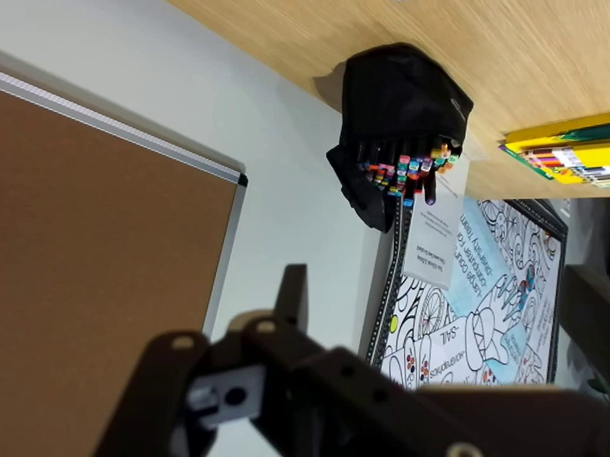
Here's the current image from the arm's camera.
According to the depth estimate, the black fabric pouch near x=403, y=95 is 609 mm from the camera.
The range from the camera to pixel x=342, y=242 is 939 mm.
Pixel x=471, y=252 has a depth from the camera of 1301 mm.
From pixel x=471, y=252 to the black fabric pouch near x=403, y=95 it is 812 mm.
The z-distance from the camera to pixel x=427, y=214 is 808 mm.
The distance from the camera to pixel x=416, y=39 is 587 mm.
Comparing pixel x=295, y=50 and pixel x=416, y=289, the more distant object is pixel x=416, y=289.
